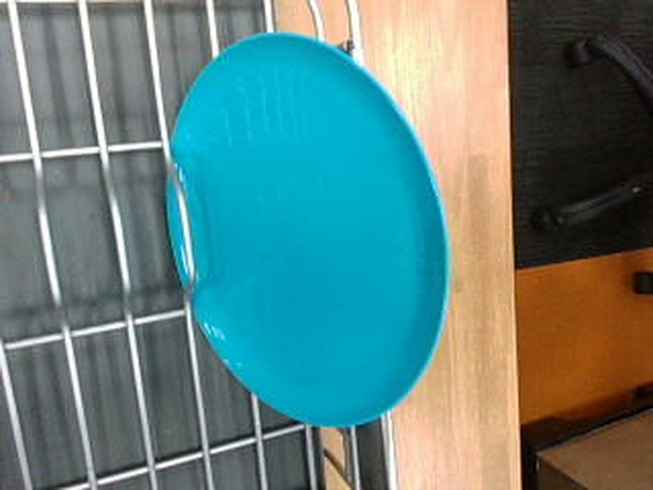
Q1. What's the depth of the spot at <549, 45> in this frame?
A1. Roughly 131.3 centimetres.

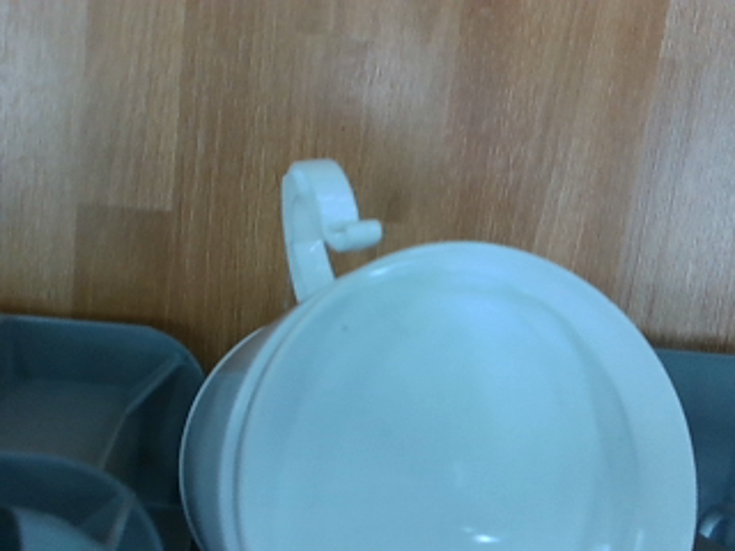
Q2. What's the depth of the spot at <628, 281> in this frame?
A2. Roughly 24.2 centimetres.

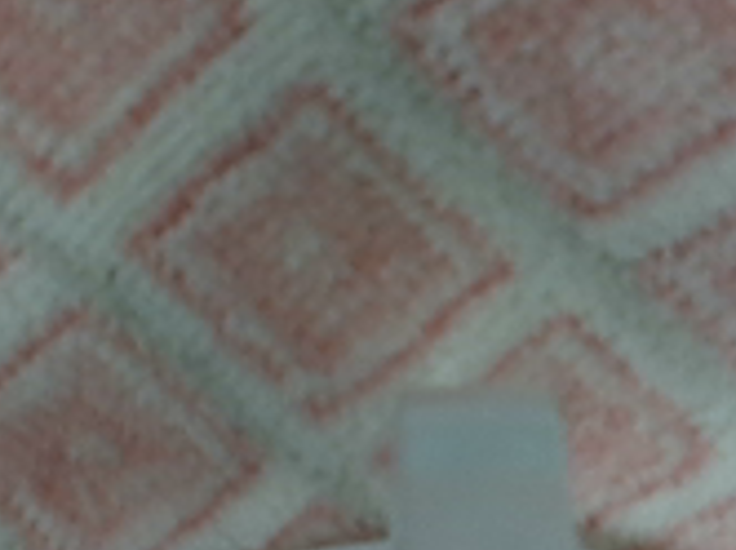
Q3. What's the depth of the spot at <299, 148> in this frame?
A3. Roughly 8.0 centimetres.

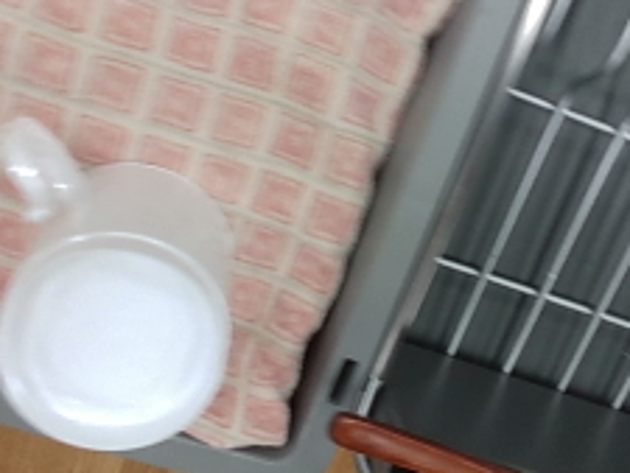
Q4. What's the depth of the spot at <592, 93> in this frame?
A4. Roughly 38.3 centimetres.

